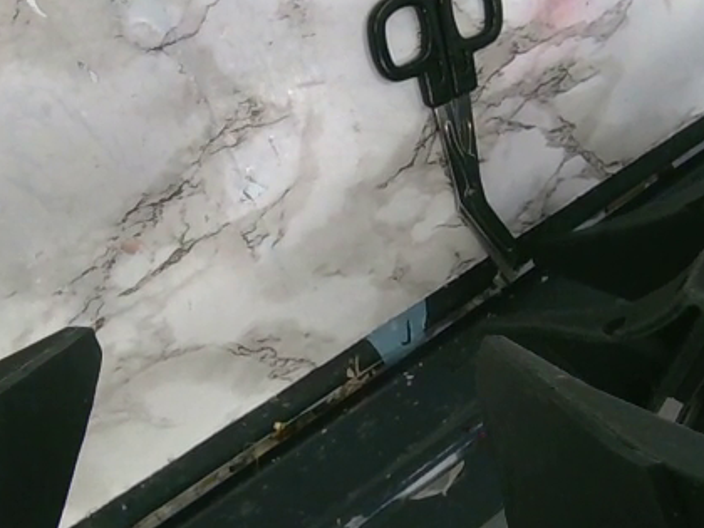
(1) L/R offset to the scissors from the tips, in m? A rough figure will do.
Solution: Right by 0.06m.
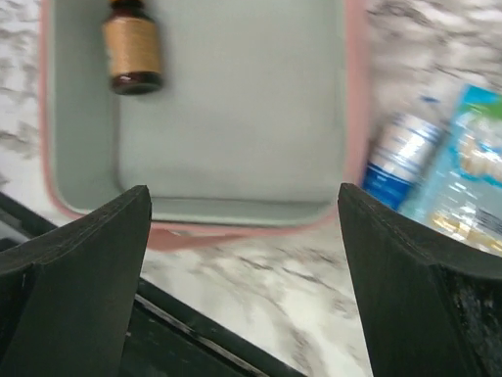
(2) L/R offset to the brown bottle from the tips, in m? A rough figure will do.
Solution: Left by 0.10m.
